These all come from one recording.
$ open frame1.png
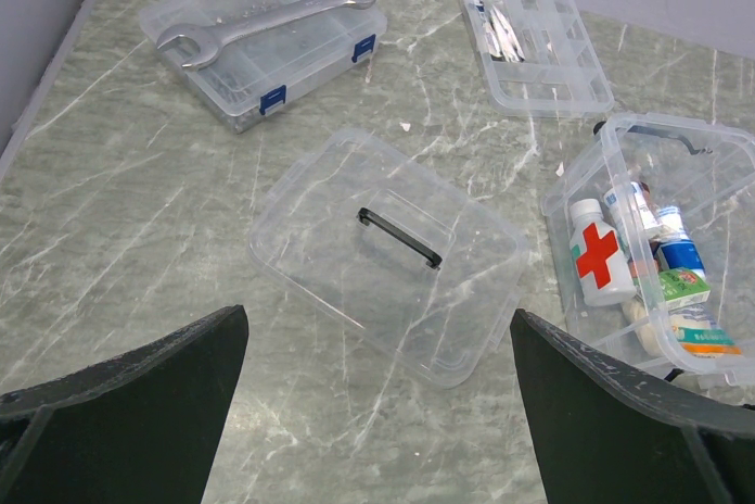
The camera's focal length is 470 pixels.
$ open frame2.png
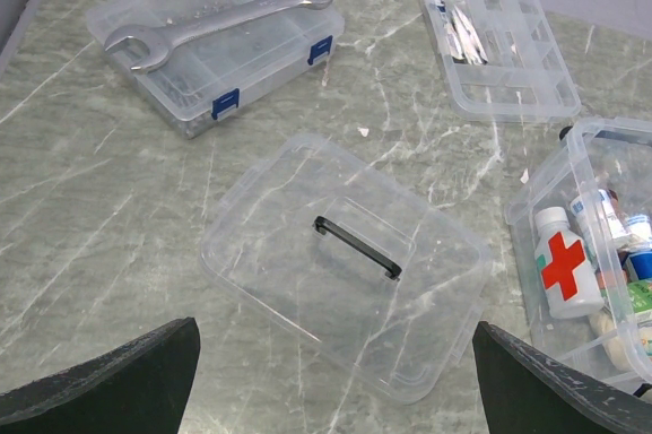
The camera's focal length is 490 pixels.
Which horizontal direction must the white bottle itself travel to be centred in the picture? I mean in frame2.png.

left

